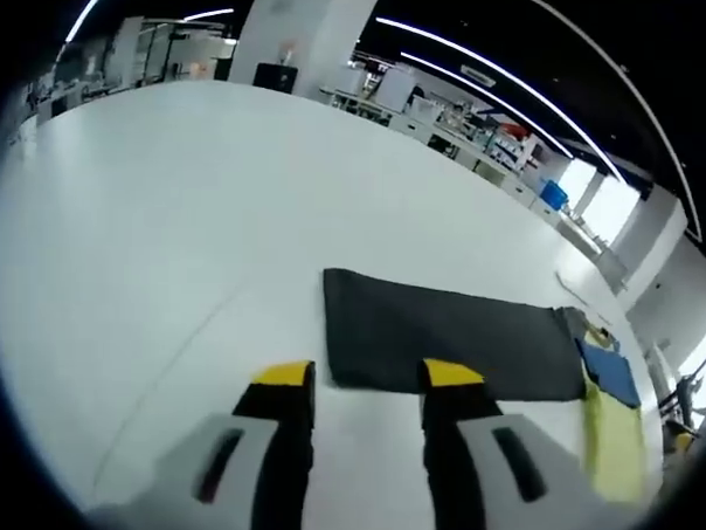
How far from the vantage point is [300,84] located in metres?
1.852

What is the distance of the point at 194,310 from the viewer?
0.451 ft

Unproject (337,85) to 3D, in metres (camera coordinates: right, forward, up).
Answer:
(-0.179, 1.971, 1.766)

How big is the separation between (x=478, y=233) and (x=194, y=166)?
0.452 metres

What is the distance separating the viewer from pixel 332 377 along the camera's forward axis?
0.138m

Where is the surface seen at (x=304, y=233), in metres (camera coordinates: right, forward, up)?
(-0.047, 0.236, 0.031)

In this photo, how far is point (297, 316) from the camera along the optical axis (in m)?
0.167

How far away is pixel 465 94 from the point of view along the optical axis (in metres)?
4.585

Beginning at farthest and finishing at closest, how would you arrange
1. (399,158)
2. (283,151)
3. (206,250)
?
(399,158), (283,151), (206,250)

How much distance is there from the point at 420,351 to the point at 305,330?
0.265 feet

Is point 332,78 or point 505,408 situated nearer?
point 505,408

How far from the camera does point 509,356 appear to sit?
0.592 feet

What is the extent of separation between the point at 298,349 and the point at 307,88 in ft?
8.530

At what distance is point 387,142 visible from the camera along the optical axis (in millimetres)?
657

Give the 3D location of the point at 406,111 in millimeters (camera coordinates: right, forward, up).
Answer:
(474, 1910, 1405)

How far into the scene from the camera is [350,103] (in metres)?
2.138

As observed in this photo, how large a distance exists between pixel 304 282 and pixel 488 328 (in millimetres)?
170

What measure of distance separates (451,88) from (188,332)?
679.1 cm

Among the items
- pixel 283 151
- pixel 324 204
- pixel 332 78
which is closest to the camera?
pixel 324 204

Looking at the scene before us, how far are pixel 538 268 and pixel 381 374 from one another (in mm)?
417

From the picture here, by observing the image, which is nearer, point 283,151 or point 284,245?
point 284,245

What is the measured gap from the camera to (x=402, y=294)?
198mm

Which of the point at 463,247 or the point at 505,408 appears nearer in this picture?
the point at 505,408
